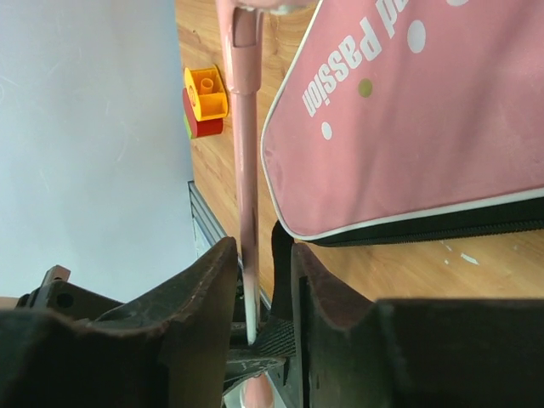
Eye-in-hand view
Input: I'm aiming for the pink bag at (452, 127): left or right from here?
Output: Confirmed: right.
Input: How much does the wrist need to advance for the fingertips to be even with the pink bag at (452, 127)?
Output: 0.03 m along the approach axis.
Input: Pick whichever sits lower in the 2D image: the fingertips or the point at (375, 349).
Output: In the 2D image, the point at (375, 349) appears lower than the fingertips.
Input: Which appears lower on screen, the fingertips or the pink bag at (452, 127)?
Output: The fingertips are lower in the shot.
